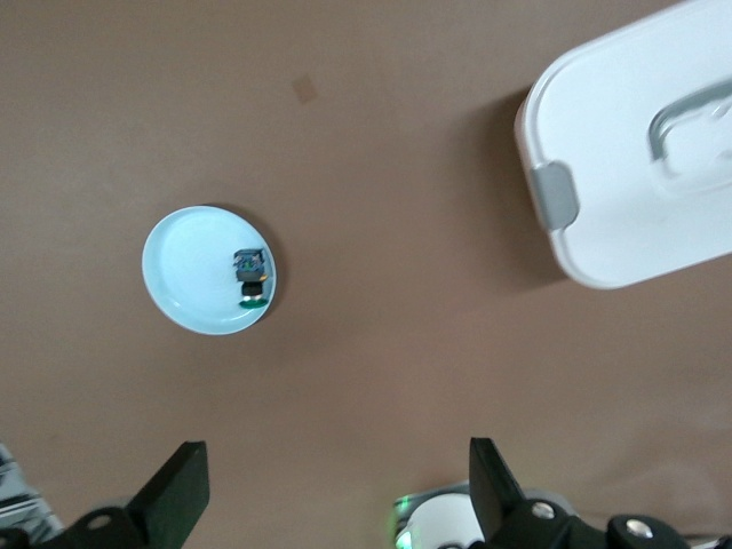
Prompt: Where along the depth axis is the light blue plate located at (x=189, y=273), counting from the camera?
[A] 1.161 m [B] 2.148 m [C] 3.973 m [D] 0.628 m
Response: [D] 0.628 m

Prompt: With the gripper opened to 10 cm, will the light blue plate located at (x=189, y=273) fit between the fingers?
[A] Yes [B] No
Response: [B] No

